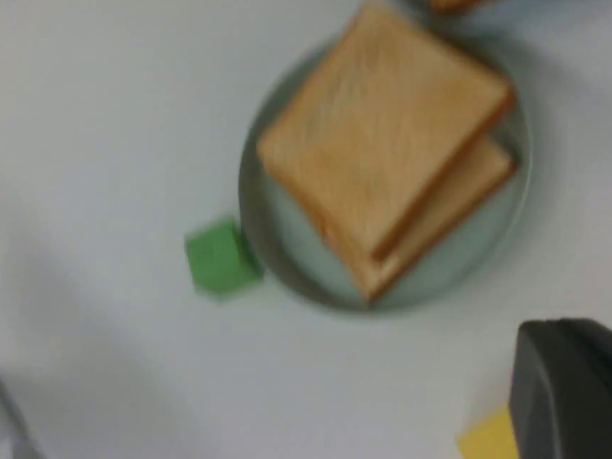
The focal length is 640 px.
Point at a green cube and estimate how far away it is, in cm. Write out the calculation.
Pixel: (224, 269)
Endpoints: (204, 229), (235, 291)
Size in pixels = √((235 - 204)² + (291 - 229)²) = 69 px
Actual size ≈ 4.5 cm
Depth = focal length × actual size / size in pixels = 640 × 4.5 / 69 = 41.7 cm
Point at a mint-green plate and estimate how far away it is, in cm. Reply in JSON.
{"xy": [291, 251], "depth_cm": 42.7}
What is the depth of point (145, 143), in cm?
51.0
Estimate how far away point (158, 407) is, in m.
0.43
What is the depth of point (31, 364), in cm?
48.1
